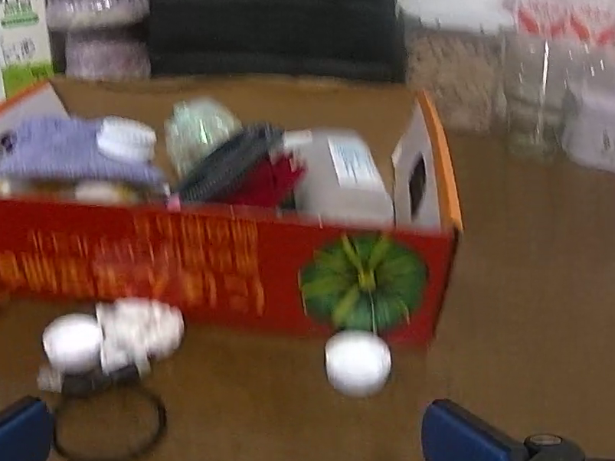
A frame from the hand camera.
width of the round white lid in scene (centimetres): 3.2
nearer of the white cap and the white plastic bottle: white plastic bottle
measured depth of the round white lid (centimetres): 25.6
